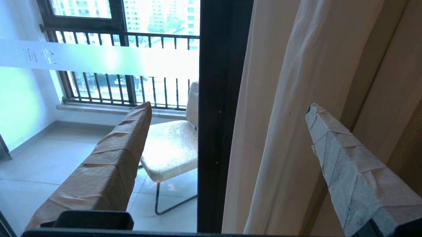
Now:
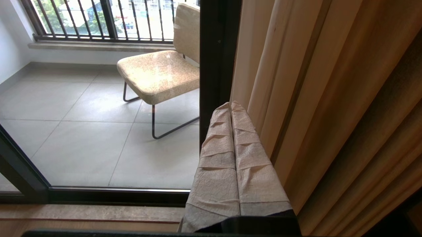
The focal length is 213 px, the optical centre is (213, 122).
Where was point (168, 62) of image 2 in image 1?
[179, 134]
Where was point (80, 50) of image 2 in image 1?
[100, 113]
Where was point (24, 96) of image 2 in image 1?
[41, 155]
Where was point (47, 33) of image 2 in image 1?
[74, 96]
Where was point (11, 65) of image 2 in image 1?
[37, 124]
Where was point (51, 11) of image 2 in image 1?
[81, 79]
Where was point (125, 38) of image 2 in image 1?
[143, 103]
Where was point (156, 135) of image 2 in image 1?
[159, 211]
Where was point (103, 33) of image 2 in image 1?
[123, 98]
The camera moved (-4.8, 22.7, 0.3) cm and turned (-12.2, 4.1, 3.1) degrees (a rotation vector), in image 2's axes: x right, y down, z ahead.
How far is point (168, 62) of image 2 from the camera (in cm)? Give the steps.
Same point in image 1: (179, 134)
Lens distortion: small
With the camera's turn undone = (179, 134) rotated by (12.2, -4.1, -3.1) degrees = (162, 91)
Disparity in y = 91 - 62 = 29 px
Pixels from centre = 91 - 122 = -31 px
Depth = (focal length * move down - pixels from centre * move ahead) / disparity = (213 * 22.7 - (-31) * 0.3) / 29 = (4835.1 - (-9.3)) / 29 = 4844.4 / 29 = 167.0 cm
